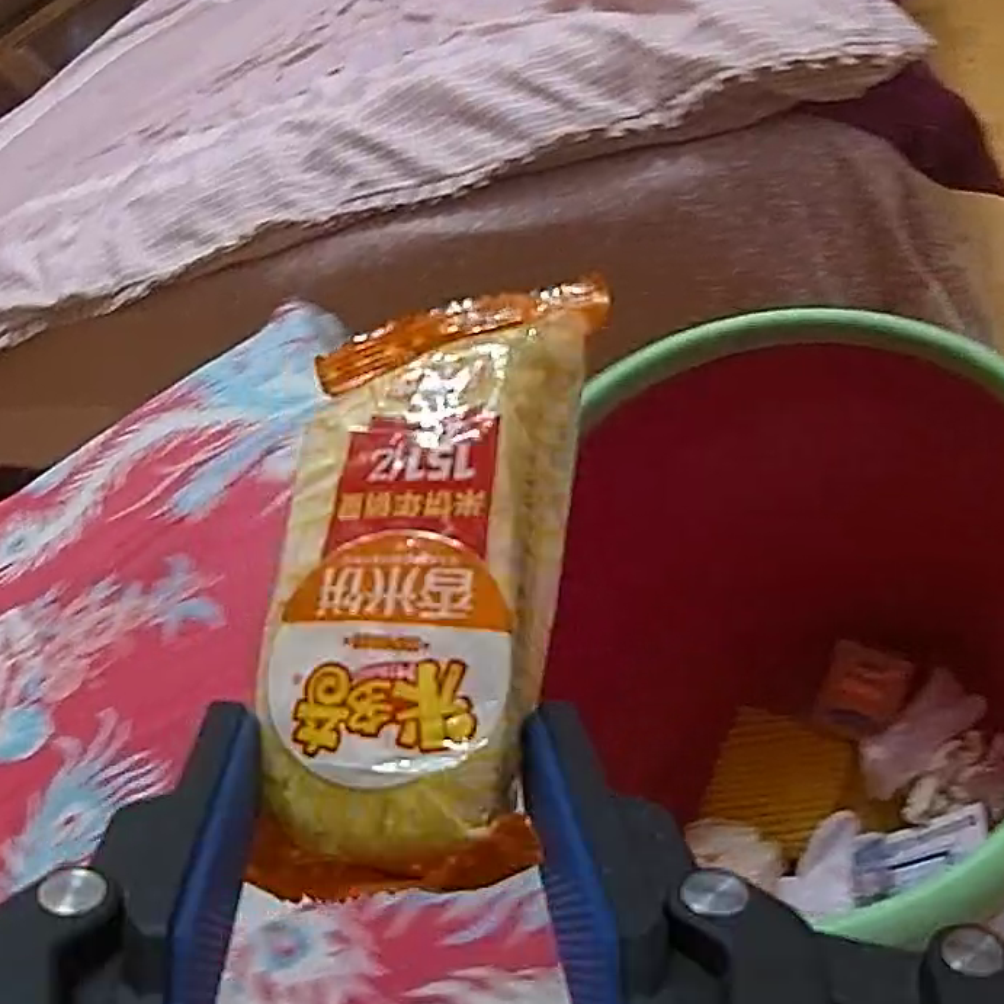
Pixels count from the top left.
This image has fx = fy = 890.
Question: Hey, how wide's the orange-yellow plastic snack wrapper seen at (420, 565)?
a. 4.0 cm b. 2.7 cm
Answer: a. 4.0 cm

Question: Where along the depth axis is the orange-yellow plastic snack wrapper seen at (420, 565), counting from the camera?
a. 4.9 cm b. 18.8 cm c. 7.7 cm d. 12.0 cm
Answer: d. 12.0 cm

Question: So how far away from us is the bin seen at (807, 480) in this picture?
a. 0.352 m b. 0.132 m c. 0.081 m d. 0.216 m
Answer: a. 0.352 m

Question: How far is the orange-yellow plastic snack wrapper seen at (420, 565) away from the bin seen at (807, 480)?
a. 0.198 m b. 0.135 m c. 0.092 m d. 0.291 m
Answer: d. 0.291 m

